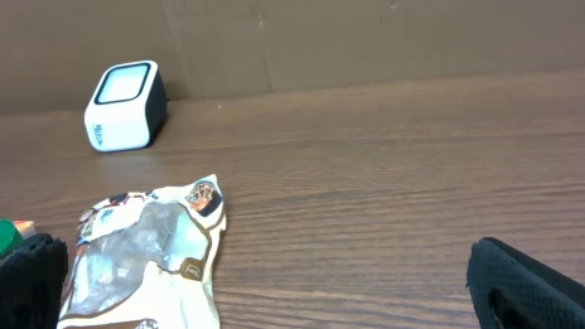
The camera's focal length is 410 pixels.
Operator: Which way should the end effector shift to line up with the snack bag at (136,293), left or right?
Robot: left
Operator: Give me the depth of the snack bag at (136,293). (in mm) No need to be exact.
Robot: 292
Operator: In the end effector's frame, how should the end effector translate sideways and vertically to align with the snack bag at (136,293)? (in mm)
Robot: left 100, down 172
